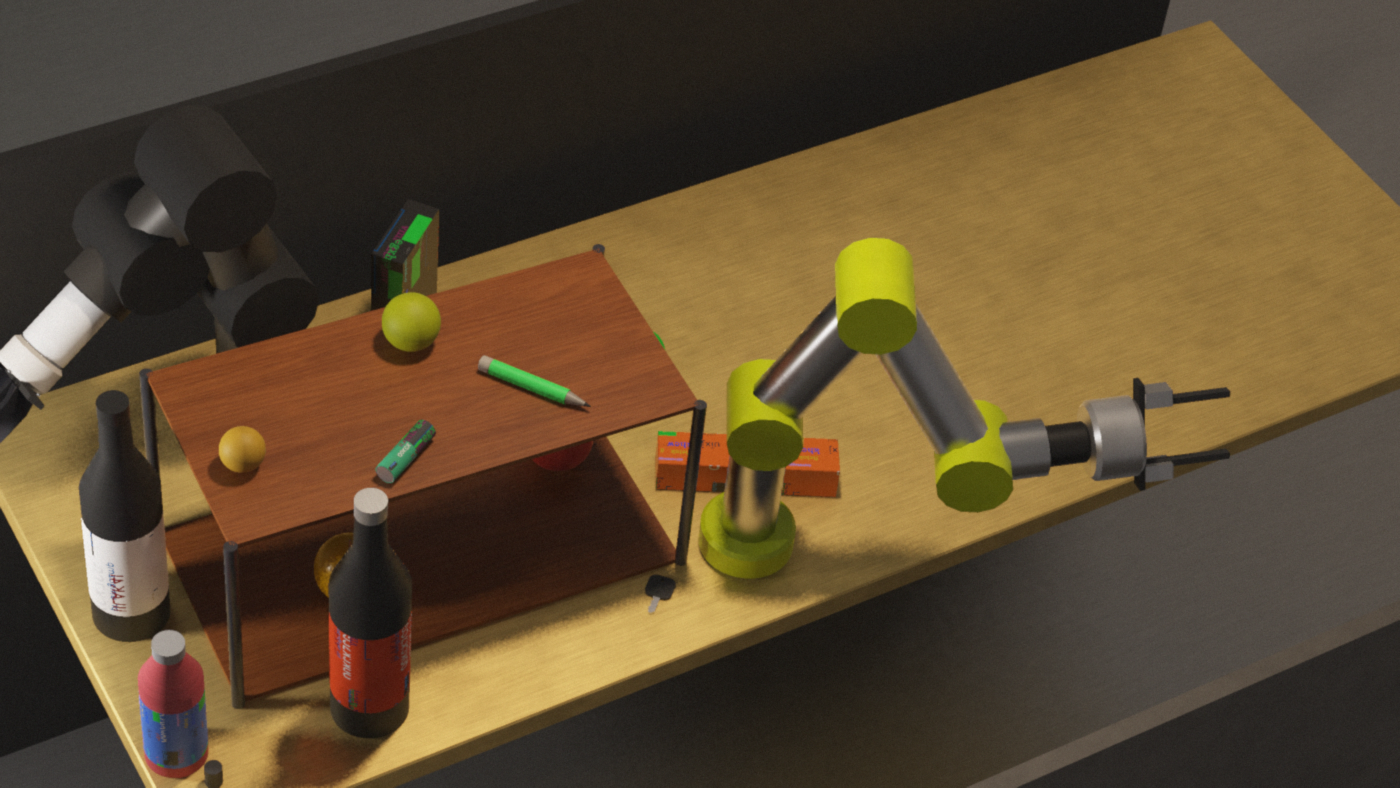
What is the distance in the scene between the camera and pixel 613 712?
12.025ft

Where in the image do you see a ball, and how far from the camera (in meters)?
[411, 322], 2.733 meters

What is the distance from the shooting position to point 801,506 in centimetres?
299.2

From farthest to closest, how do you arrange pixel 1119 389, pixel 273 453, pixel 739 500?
pixel 1119 389, pixel 739 500, pixel 273 453

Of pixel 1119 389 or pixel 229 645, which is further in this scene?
pixel 1119 389

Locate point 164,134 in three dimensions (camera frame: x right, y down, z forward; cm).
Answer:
(-50.6, -24.5, 271.4)

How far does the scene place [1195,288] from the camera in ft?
10.735

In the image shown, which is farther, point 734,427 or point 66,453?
point 66,453

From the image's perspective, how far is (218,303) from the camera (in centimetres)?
283.1

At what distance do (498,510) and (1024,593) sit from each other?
1130 mm

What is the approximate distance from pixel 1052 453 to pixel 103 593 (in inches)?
36.23

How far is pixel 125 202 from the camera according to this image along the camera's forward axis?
2.771m

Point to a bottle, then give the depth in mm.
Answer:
[123,530], 2675 mm

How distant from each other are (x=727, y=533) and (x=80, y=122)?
71.40 inches

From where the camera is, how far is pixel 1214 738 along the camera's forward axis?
8.982ft

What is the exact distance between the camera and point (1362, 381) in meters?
3.191

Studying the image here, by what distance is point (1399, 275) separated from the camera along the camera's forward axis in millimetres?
3317

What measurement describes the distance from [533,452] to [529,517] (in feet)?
0.840

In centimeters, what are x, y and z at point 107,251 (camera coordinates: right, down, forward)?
(-56.9, -13.7, 275.7)
